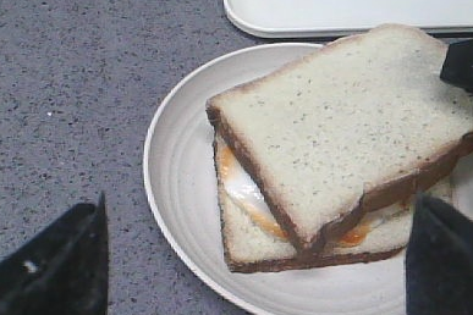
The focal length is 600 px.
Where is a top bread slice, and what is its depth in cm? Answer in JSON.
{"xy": [356, 126], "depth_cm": 31.7}
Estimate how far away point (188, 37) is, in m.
0.440
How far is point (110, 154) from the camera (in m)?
0.358
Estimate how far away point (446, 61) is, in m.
0.300
